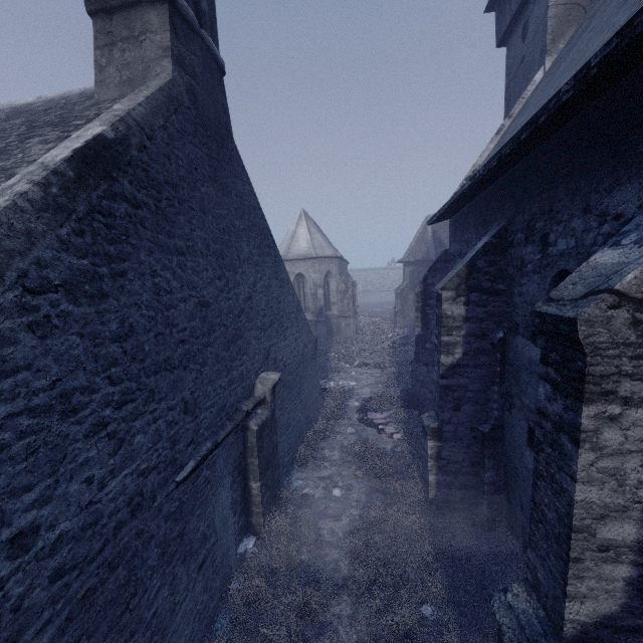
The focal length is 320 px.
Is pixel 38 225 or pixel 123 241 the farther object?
pixel 123 241

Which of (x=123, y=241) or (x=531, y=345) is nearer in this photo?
(x=123, y=241)

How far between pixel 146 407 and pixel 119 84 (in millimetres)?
4856

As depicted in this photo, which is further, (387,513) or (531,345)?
(387,513)

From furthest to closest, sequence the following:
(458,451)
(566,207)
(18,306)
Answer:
(458,451), (566,207), (18,306)

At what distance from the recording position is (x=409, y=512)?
6.94 m

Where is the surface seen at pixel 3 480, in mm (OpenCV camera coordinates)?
(-2146, 1075, 2170)

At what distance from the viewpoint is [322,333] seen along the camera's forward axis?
87.8 ft

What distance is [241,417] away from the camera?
20.2 feet

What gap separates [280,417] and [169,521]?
15.6ft

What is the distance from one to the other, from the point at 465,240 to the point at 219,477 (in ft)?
26.9

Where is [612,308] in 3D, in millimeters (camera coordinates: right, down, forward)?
(1954, -84, 2160)

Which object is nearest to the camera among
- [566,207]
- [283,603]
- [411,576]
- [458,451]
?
[566,207]

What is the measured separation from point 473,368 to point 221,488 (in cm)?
525

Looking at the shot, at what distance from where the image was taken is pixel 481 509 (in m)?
6.70

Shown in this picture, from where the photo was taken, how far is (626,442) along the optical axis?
2.26 meters

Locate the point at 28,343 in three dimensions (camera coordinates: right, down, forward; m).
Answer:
(-2.17, 0.16, 2.38)

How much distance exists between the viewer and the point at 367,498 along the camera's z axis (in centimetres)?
788

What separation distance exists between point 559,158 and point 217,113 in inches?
219

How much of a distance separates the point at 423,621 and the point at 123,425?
511 cm

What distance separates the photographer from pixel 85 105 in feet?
15.9

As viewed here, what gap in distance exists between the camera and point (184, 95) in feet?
15.9

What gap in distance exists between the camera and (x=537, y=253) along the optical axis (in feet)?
16.3
